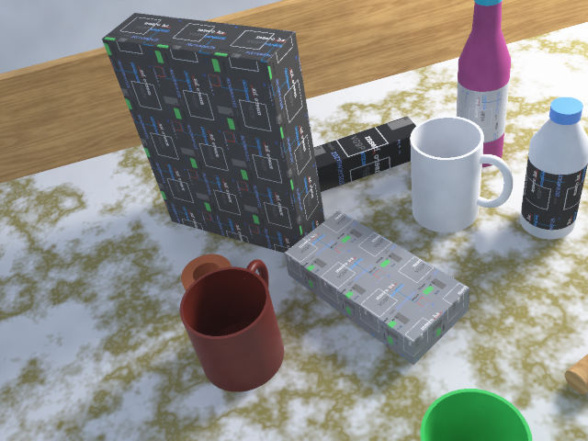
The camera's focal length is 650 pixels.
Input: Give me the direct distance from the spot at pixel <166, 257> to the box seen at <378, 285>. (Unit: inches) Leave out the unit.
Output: 10.9
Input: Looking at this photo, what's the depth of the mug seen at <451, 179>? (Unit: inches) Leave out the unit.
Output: 27.8
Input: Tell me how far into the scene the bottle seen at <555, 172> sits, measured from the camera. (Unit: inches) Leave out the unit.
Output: 26.2
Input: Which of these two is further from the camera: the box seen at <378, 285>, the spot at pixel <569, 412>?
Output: box seen at <378, 285>
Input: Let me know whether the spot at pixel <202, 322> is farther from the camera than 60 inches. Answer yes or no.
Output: No
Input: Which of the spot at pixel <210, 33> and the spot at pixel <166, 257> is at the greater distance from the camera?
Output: spot at pixel <166, 257>
